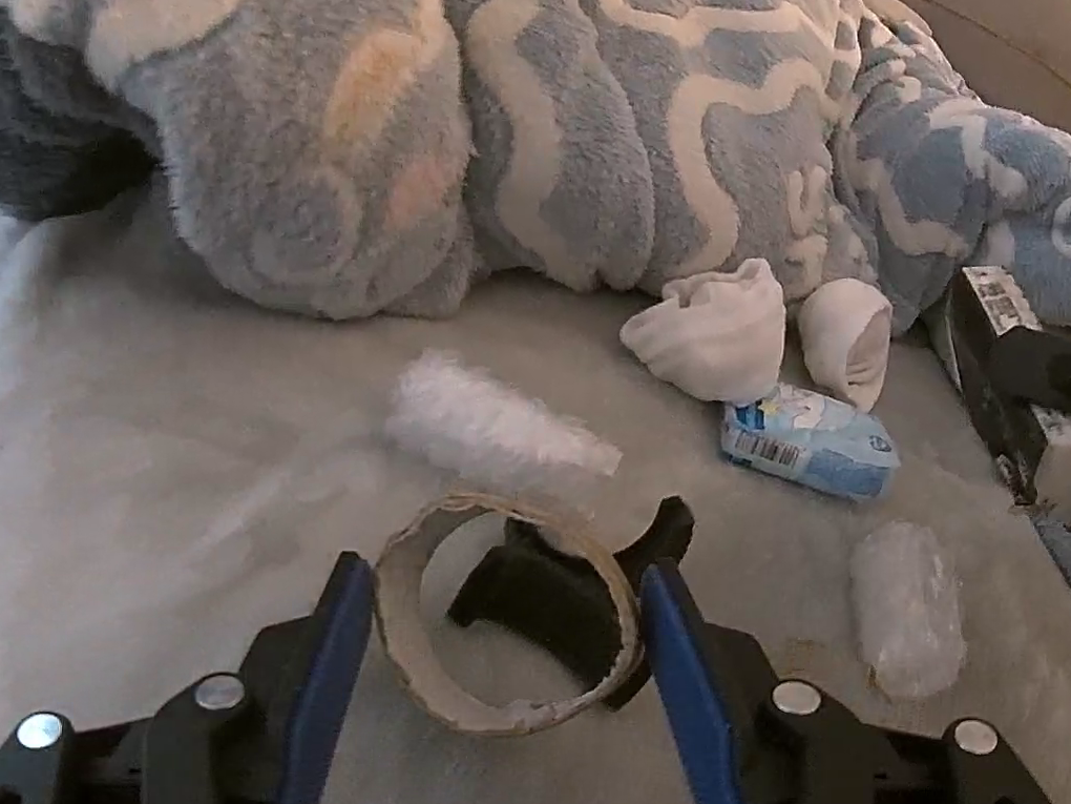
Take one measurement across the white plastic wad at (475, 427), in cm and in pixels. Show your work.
Physical size ~ 5.7 cm
Edges: (395, 383), (575, 482)
Size in pixels = sqrt((575 - 395)**2 + (482 - 383)**2) = 205 px
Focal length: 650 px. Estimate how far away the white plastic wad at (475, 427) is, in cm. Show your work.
Distance from the camera = focal length * physical size / size in pixels = 650 * 5.7 / 205 = 18.1 cm
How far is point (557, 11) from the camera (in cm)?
20.8
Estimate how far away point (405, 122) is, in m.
0.171
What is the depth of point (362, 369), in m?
0.218
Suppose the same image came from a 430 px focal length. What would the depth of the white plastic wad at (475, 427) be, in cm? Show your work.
Distance from the camera = focal length * physical size / size in pixels = 430 * 5.7 / 205 = 12.0 cm
